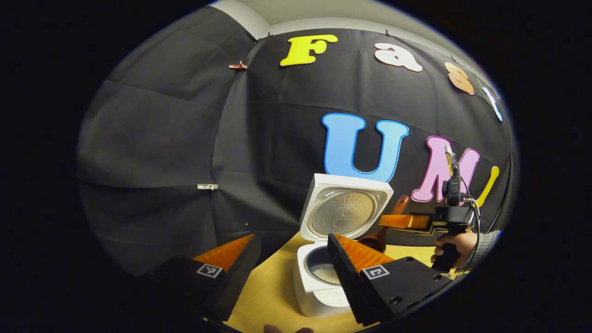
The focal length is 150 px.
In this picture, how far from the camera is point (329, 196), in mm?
342 millimeters

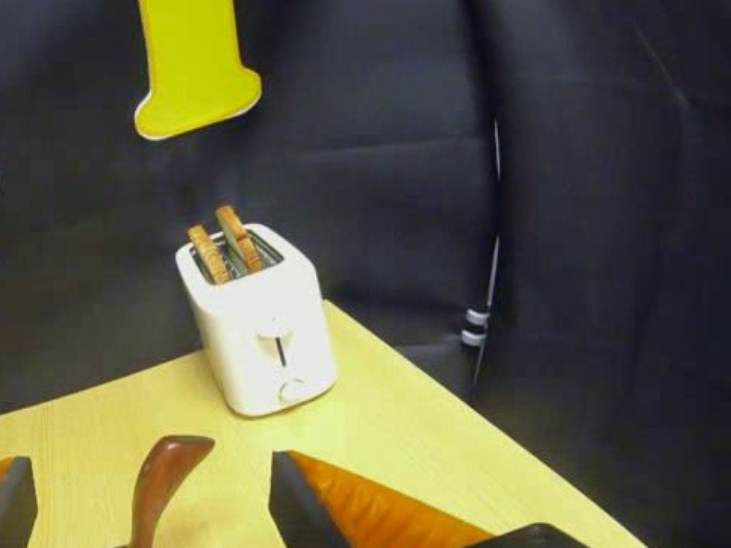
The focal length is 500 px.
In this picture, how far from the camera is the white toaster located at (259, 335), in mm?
427 millimeters

